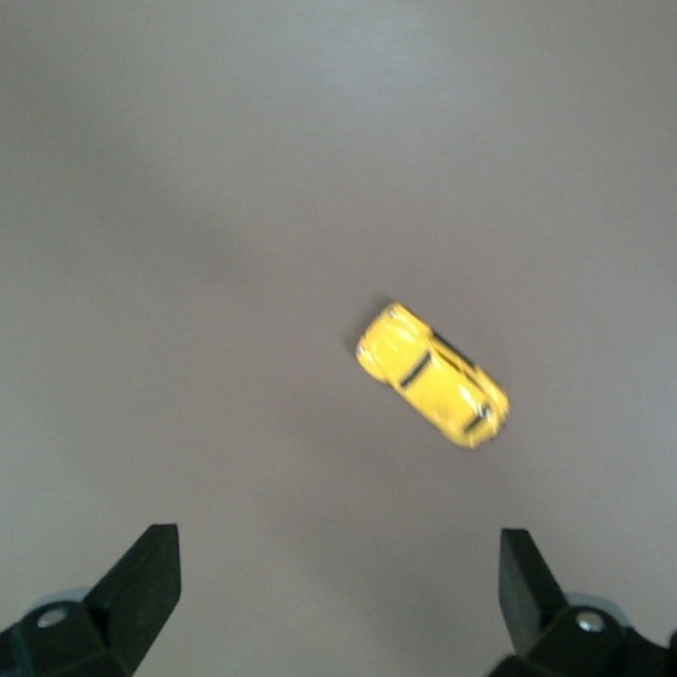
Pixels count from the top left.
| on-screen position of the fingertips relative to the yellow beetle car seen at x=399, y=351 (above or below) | Below. |
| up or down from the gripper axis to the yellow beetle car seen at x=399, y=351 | Up. |
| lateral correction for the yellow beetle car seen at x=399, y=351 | Right. |
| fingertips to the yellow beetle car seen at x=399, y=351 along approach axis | 0.178 meters. |
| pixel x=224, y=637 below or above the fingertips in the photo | Below. |
